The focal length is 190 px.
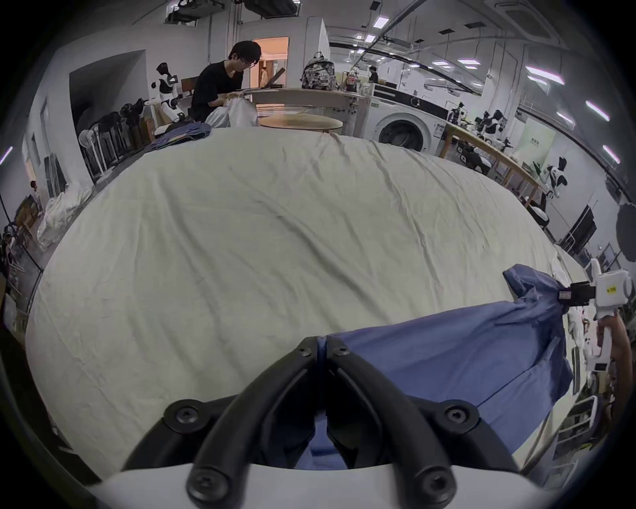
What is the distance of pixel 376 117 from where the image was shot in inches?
40.10

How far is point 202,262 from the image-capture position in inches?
9.06

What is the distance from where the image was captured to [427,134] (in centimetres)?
104.3

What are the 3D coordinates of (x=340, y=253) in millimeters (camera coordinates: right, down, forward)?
(31, -3, 270)

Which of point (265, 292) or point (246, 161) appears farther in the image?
point (246, 161)

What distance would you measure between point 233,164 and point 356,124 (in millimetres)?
1182

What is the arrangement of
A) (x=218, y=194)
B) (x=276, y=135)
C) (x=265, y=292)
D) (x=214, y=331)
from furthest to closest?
1. (x=276, y=135)
2. (x=218, y=194)
3. (x=265, y=292)
4. (x=214, y=331)

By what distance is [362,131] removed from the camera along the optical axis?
3.705 ft

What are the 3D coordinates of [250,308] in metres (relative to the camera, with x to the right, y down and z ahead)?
(-0.078, 0.062, 0.203)

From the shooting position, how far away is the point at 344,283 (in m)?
0.240

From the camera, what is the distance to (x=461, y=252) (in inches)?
12.09

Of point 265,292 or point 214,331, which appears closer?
point 214,331

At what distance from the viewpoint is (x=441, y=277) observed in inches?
10.41

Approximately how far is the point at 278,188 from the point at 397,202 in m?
0.255

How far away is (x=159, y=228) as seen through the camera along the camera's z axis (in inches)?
10.07

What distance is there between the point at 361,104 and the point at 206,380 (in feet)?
5.044

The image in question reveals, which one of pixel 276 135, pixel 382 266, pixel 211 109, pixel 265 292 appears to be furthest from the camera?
pixel 211 109

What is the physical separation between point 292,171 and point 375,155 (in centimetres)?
32.5

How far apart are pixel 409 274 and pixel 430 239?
112 mm

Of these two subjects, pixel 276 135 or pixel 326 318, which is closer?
pixel 326 318

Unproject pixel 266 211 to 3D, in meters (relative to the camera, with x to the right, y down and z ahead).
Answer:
(-0.088, -0.074, 0.307)

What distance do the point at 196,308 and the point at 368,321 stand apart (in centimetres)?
20.7

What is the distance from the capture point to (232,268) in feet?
0.759
